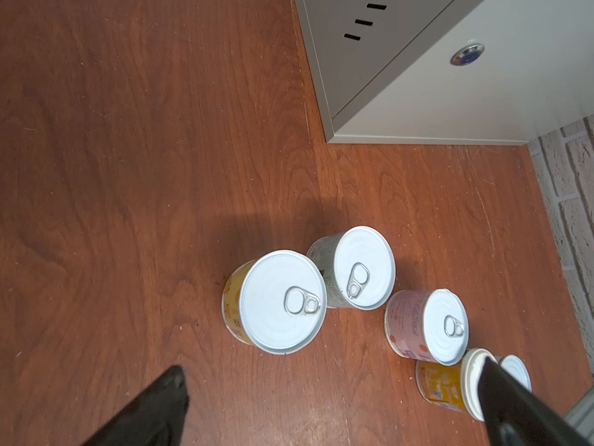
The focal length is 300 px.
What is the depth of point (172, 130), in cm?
28.1
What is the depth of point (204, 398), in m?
0.246
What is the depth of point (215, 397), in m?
0.250
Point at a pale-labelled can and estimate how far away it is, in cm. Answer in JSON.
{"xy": [425, 315], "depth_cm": 31.4}
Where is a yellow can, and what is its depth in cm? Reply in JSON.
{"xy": [448, 385], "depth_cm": 32.6}
